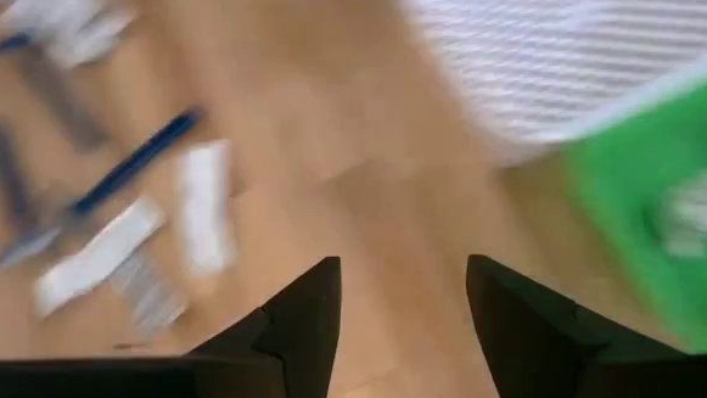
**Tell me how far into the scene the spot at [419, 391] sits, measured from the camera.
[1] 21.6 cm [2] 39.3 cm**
1

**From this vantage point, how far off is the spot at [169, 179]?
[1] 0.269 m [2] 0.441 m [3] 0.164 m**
1

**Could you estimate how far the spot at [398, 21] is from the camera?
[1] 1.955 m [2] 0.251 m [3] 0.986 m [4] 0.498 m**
2

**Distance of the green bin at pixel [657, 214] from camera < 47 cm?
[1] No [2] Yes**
2

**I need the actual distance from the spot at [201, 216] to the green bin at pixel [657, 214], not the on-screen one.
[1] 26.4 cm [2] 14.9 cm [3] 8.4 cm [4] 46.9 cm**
1

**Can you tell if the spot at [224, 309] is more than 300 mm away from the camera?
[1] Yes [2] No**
2

